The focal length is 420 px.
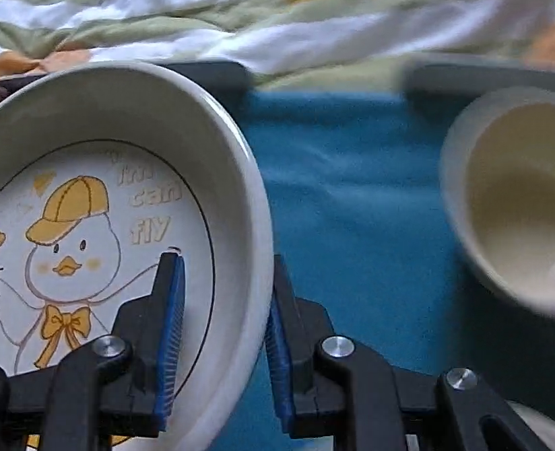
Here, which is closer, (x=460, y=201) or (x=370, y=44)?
(x=460, y=201)

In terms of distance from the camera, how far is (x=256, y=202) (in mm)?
100

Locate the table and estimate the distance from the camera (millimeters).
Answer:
(352,176), 249 millimeters

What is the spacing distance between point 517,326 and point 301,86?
0.386 m

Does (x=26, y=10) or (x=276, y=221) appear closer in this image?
(x=276, y=221)

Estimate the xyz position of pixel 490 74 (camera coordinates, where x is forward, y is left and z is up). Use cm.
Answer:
(23.4, -14.5, 9.2)

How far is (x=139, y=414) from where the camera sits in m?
0.067

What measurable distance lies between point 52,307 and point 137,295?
0.123ft

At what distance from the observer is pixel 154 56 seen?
0.590m

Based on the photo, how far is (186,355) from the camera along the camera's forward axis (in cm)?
11.3

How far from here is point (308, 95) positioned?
0.276m

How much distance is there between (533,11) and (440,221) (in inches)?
18.01

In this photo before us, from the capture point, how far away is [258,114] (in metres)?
0.279

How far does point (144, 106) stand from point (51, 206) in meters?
0.056

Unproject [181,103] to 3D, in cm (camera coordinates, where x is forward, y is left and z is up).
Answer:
(12.1, 2.9, 3.7)

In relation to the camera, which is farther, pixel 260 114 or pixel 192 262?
pixel 260 114

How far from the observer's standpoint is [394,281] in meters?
0.224

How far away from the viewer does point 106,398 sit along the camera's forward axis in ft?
0.226
